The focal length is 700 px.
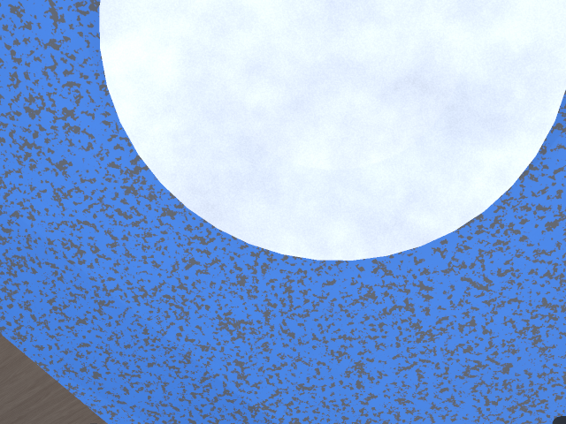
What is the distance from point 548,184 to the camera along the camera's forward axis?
38.8 centimetres

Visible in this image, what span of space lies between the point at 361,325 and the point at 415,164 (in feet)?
0.41

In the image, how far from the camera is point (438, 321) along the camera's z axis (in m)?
0.44

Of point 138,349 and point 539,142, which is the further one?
point 138,349

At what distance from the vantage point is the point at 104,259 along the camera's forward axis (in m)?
0.45

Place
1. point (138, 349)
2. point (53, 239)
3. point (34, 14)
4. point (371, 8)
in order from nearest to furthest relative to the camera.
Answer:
1. point (371, 8)
2. point (34, 14)
3. point (53, 239)
4. point (138, 349)

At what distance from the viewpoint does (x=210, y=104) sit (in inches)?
15.02

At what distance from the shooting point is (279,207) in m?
0.40

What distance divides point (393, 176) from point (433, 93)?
0.05 metres

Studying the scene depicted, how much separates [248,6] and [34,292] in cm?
24.4

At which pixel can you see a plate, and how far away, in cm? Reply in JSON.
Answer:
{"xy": [337, 111], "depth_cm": 37.7}

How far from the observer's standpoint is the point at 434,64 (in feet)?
1.17

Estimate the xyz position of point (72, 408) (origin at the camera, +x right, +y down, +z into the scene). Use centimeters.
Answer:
(-54.3, 51.0, 182.9)

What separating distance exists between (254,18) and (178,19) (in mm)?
39

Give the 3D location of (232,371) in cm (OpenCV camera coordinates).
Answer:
(-3.5, 11.1, 48.5)

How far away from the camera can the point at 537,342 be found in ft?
1.46

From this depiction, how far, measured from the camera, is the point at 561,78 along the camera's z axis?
0.34 metres

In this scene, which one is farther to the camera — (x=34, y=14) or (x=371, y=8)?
(x=34, y=14)
